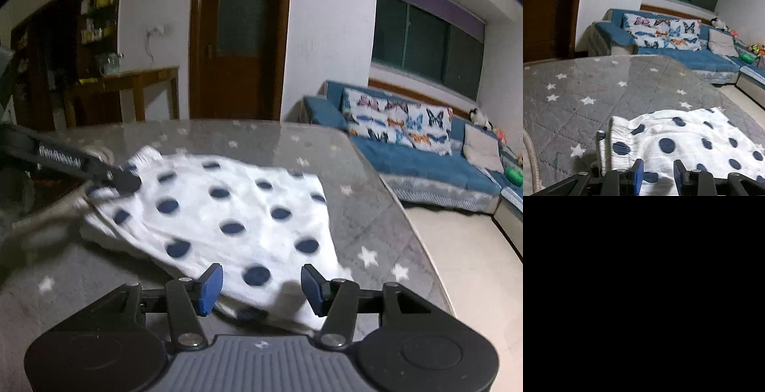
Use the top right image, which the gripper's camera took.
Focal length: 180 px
Estimate the real-world distance between the spot at (725, 13) and the blue sofa at (681, 56). In m, please. 2.20 metres
I'd like to know which is nearer the camera: the spot at (721, 44) or the blue sofa at (681, 56). the blue sofa at (681, 56)
4 metres — is the spot at (725, 13) closer than that to the camera? yes
What's the range from the camera to the spot at (756, 149), in m? 0.24 metres
the spot at (726, 169) or the spot at (762, 0) nearer to camera the spot at (726, 169)
distance camera the spot at (735, 136)
In m, please. 0.27 metres
Camera distance of the spot at (758, 15), in m? 2.44 metres
